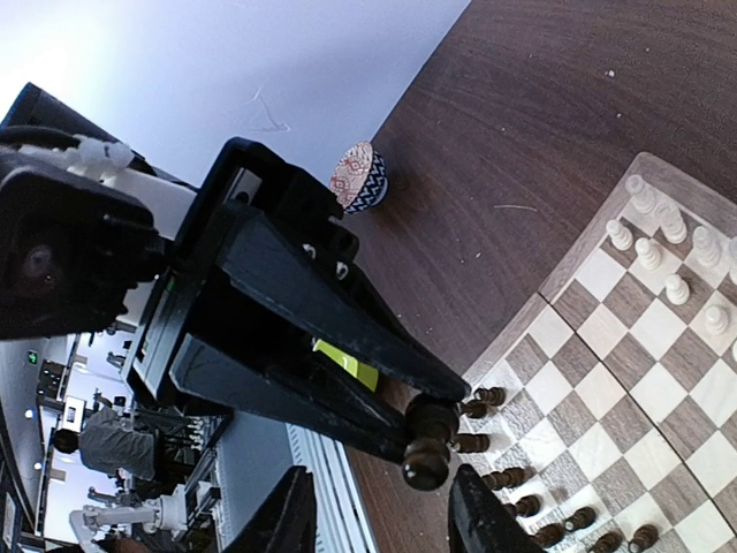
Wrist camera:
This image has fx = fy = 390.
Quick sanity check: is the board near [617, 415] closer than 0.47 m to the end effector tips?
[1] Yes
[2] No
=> [1]
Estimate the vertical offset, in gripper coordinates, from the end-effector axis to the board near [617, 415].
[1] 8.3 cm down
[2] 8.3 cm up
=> [1]
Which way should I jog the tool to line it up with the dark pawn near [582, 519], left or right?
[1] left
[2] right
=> [2]
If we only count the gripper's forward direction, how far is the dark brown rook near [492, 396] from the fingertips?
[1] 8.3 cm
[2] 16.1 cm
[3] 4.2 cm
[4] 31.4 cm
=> [2]
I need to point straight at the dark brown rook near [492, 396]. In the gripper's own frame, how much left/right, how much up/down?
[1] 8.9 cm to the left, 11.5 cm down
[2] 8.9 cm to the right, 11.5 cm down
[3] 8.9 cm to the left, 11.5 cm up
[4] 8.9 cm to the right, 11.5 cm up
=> [2]
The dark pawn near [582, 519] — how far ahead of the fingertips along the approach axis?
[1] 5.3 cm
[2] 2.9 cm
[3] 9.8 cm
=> [1]
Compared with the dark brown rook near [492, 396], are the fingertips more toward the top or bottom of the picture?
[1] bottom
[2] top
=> [1]
